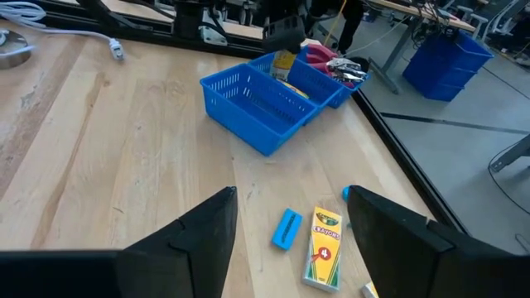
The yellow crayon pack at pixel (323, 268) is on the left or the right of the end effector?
Right
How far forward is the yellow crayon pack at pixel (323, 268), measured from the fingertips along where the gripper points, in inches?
4.9 inches
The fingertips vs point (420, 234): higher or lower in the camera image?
Higher
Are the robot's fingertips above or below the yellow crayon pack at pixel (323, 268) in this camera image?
Above
